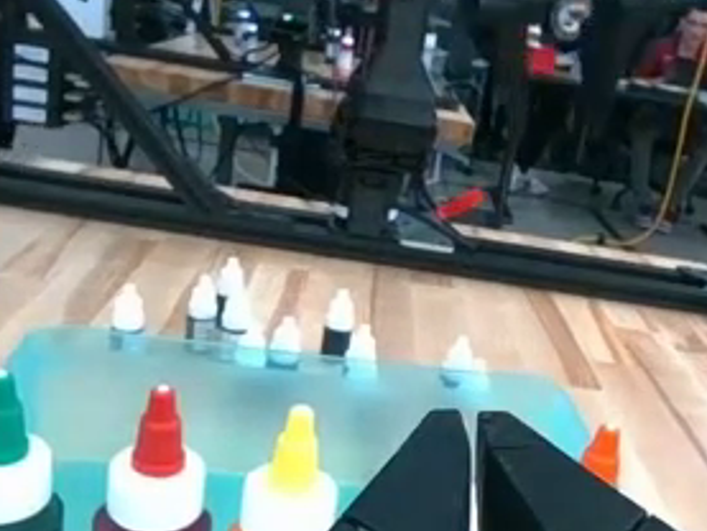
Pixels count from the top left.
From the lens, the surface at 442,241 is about 32.0 in away.
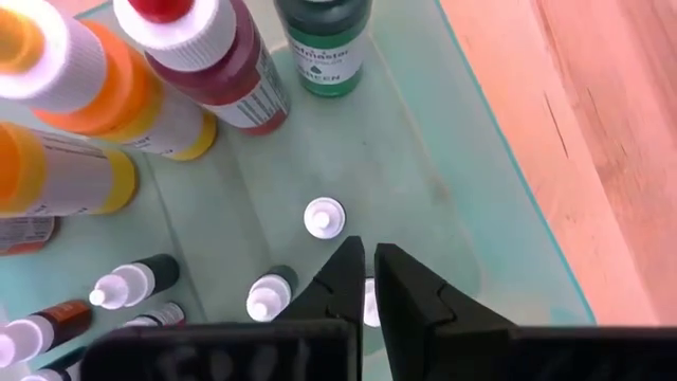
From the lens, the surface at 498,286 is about 7.1 in away.
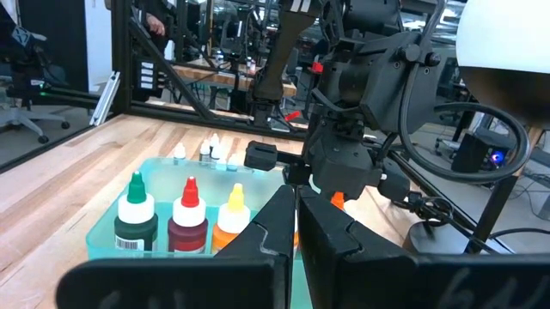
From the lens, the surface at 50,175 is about 16.7 in away.
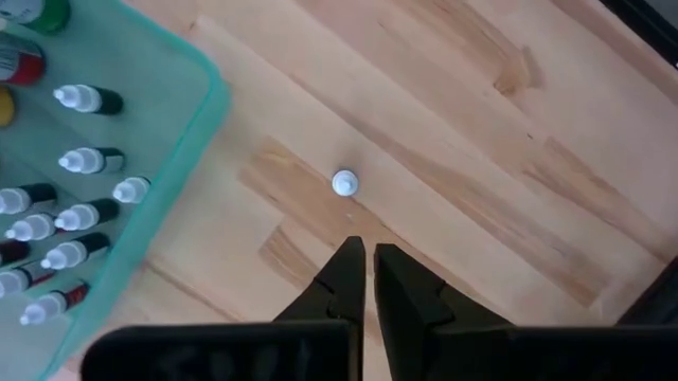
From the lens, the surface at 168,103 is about 10.3 in away.
